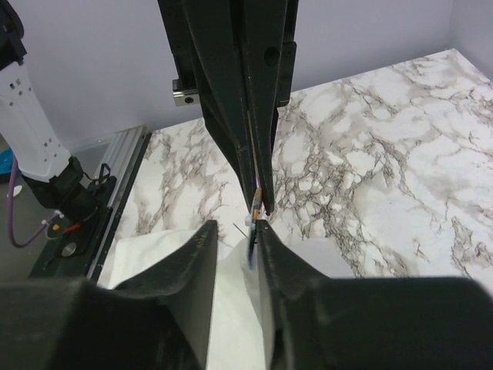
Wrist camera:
Q: What is the lateral distance, with direction, from the gripper tips to the brooch at (255, 210)?
A: 0.01 m right
